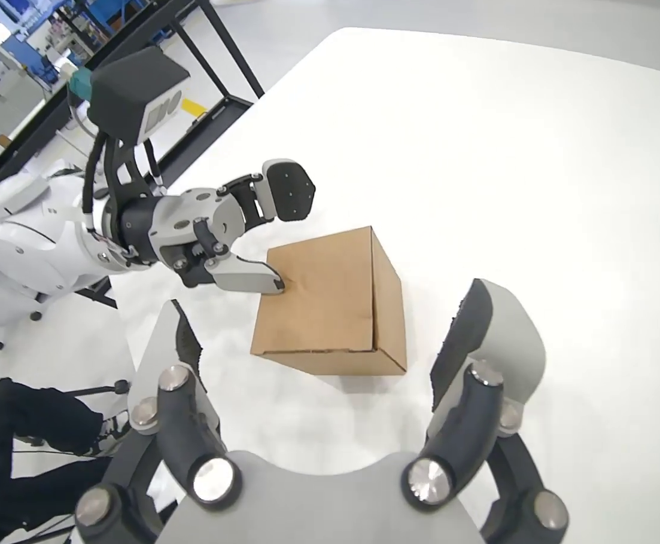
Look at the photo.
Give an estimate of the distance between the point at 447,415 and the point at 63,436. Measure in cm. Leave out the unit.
112
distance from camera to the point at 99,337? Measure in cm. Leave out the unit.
136
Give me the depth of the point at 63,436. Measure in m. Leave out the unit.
0.76
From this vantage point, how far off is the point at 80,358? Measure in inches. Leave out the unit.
52
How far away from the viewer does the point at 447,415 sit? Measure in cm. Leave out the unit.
7
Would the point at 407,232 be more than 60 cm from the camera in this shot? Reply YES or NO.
NO
